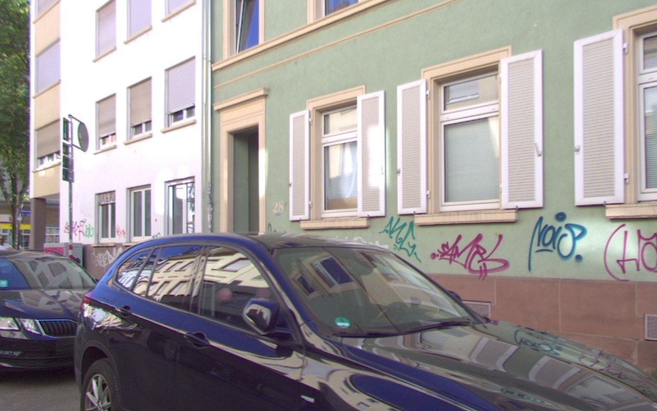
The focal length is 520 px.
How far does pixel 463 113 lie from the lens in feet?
23.7

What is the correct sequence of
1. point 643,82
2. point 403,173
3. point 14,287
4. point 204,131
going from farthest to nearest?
point 204,131 → point 403,173 → point 14,287 → point 643,82

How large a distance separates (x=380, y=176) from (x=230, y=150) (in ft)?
13.6

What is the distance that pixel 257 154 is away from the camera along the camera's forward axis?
1168 centimetres

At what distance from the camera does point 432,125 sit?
736cm

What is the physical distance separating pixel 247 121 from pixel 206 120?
4.69ft

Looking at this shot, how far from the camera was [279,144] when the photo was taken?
9659 millimetres

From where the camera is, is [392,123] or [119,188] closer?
[392,123]

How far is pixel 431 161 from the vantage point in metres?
7.33

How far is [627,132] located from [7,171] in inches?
1149

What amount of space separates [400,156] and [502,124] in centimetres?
158

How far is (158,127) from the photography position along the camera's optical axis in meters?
12.8

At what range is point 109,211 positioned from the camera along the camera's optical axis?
16.4 m

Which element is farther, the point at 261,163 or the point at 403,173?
the point at 261,163

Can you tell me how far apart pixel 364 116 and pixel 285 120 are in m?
1.97

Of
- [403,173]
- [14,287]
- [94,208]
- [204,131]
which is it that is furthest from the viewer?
[94,208]

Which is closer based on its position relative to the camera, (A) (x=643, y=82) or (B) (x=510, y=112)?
(A) (x=643, y=82)

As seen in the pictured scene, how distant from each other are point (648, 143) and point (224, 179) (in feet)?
25.2

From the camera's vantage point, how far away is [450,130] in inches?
294

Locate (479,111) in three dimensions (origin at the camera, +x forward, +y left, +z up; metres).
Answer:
(7.06, -2.06, 1.23)

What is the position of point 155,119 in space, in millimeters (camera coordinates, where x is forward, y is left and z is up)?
(12945, 4238, 2026)

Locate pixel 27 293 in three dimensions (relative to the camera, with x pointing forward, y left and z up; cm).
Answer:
(606, 348, -99)

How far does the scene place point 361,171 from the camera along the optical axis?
813 cm
